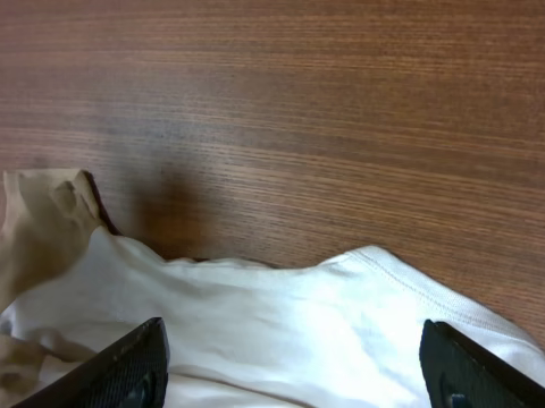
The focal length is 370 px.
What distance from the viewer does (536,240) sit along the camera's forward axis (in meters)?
0.175

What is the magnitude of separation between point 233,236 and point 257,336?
6.1cm

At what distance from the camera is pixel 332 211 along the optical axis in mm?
213

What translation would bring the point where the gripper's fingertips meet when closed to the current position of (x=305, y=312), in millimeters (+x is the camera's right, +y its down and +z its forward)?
(12, 27, 115)

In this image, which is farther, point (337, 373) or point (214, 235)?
point (214, 235)

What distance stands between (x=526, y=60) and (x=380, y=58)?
0.259 ft

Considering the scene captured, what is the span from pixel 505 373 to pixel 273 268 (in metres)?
0.164

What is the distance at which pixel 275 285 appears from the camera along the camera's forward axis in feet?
0.714

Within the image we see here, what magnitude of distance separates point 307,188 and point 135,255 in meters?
0.124

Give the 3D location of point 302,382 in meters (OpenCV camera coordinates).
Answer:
(0.017, 0.100, 0.204)

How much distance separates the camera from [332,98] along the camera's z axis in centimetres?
22.4

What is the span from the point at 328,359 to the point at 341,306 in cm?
3.0

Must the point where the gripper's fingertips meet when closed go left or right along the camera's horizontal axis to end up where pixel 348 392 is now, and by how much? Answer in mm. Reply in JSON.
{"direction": "right", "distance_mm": 33}

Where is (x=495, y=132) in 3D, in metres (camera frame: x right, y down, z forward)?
(0.121, -0.039, 0.189)

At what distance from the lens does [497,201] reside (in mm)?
184

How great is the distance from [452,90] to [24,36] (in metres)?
0.342

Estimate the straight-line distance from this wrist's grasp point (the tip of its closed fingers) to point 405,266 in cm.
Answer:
11.9

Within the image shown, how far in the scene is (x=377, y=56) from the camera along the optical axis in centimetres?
21.8

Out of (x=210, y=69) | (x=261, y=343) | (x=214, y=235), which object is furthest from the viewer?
(x=210, y=69)

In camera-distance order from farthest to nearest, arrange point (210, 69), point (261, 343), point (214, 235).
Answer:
1. point (210, 69)
2. point (214, 235)
3. point (261, 343)

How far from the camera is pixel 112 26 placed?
29.3 cm

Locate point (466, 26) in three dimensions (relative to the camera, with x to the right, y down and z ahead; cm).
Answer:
(11.2, -10.3, 20.3)

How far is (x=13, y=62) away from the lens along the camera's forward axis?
0.324 metres

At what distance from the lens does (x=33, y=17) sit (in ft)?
1.063

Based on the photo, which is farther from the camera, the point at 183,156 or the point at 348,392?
the point at 183,156

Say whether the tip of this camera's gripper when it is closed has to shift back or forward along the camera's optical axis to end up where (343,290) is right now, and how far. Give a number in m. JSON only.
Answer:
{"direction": "forward", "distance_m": 0.109}
